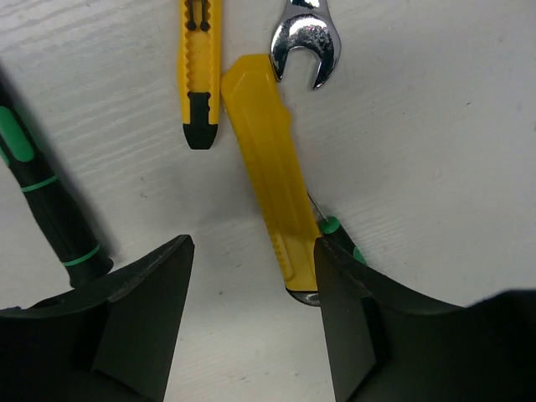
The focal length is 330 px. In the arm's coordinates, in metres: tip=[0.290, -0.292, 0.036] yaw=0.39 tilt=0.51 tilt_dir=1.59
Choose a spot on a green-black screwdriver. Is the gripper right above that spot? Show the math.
Green-black screwdriver: at (46, 197)
Where the gripper would land: (247, 230)
Error right in the image ~ -0.082 m
Error up in the image ~ 0.026 m
Image right, in the arm's axes = (cos(yaw), sin(yaw)) = (cos(0.39), sin(0.39)) = (0.925, 0.380)
Image up, in the arm's axes = (-sin(yaw), cos(yaw)) = (-0.380, 0.925)
Move = error right * image right + error up * image up = -0.082 * (0.925, 0.380) + 0.026 * (-0.380, 0.925) = (-0.086, -0.007) m
Target = tip + move = (0.290, -0.292) + (-0.086, -0.007) = (0.204, -0.299) m
Length of the move = sqrt((-0.086)**2 + (-0.007)**2) = 0.086 m
Lined up (within 0.02 m)? 0.086 >= 0.02, so no
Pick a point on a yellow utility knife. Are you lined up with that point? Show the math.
Yellow utility knife: at (268, 193)
Where the gripper would land: (247, 230)
Error right in the image ~ 0.007 m
Error up in the image ~ 0.023 m
Image right, in the arm's axes = (cos(yaw), sin(yaw)) = (cos(0.39), sin(0.39)) = (0.925, 0.380)
Image up, in the arm's axes = (-sin(yaw), cos(yaw)) = (-0.380, 0.925)
Move = error right * image right + error up * image up = 0.007 * (0.925, 0.380) + 0.023 * (-0.380, 0.925) = (-0.002, 0.024) m
Target = tip + move = (0.290, -0.292) + (-0.002, 0.024) = (0.288, -0.268) m
Length of the move = sqrt((-0.002)**2 + 0.024**2) = 0.024 m
Lined up (within 0.02 m)? 0.024 >= 0.02, so no
